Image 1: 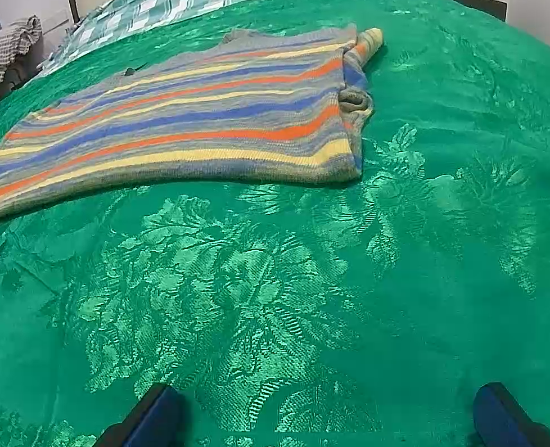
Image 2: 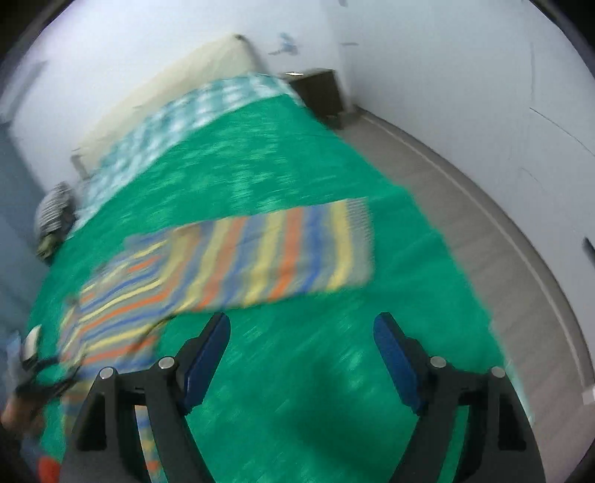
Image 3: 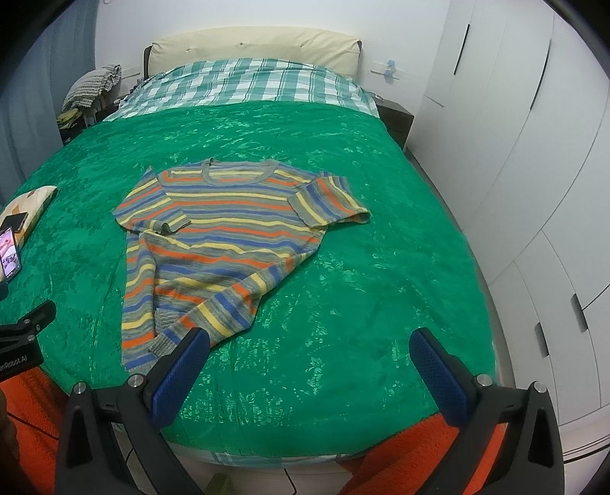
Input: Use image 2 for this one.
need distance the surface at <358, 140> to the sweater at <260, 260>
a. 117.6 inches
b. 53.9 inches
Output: b.
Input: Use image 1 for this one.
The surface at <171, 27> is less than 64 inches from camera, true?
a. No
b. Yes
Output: b.
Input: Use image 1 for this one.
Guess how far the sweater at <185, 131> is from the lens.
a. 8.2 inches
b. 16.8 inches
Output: a.
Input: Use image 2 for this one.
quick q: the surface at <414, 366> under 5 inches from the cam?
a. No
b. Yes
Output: b.
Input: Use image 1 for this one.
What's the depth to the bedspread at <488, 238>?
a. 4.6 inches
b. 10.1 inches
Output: a.
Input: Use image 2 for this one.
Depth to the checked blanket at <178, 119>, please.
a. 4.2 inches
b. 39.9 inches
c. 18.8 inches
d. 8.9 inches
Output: b.
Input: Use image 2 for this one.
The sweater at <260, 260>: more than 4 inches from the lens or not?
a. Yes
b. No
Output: a.
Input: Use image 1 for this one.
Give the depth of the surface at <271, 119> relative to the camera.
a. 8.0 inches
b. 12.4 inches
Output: a.
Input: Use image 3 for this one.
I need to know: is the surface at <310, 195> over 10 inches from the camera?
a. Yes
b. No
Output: a.
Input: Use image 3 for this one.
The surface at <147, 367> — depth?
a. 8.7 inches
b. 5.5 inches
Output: a.
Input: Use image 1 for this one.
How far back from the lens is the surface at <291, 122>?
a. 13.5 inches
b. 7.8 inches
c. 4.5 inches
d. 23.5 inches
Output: b.
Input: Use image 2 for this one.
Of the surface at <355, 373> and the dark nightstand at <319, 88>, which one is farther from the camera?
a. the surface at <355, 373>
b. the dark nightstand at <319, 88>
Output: b.
